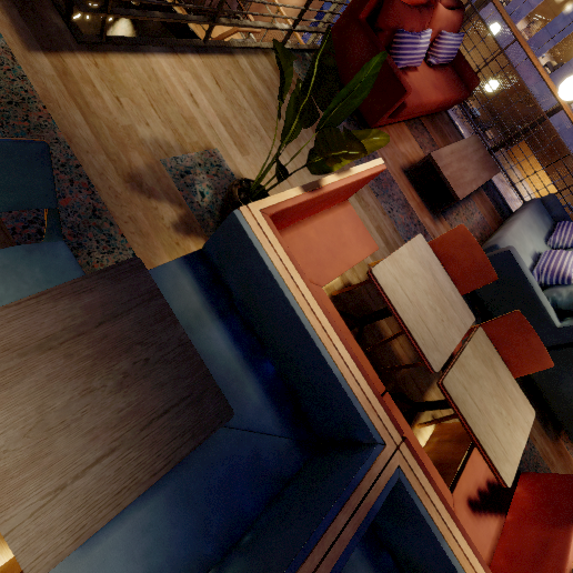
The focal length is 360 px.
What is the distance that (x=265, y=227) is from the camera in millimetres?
1538

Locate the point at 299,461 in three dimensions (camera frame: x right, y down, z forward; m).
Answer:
(0.05, 0.80, 1.62)

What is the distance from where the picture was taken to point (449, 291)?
2.25 metres

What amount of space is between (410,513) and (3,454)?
1471mm

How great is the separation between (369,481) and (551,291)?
10.8 feet

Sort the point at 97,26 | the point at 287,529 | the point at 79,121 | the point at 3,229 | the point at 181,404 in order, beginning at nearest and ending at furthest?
the point at 181,404 → the point at 287,529 → the point at 3,229 → the point at 79,121 → the point at 97,26

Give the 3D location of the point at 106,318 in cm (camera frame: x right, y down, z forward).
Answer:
(-56, 10, 106)

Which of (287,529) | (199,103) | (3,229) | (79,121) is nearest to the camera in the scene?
(287,529)

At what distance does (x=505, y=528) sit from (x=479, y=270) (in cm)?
161

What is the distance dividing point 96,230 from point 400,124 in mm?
3995

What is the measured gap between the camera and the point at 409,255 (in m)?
2.14

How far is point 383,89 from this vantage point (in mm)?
3631

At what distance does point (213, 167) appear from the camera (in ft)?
8.42

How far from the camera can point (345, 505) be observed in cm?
127

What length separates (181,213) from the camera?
2.27 m

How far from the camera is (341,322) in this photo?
210 cm

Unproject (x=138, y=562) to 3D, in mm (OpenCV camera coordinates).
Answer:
(-500, 926, 1147)

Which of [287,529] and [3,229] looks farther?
[3,229]

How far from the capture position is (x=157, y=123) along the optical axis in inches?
95.1

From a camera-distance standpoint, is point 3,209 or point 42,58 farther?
point 42,58

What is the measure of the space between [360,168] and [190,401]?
1.65m

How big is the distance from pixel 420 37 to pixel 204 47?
228cm

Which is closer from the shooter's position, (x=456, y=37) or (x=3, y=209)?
(x=3, y=209)
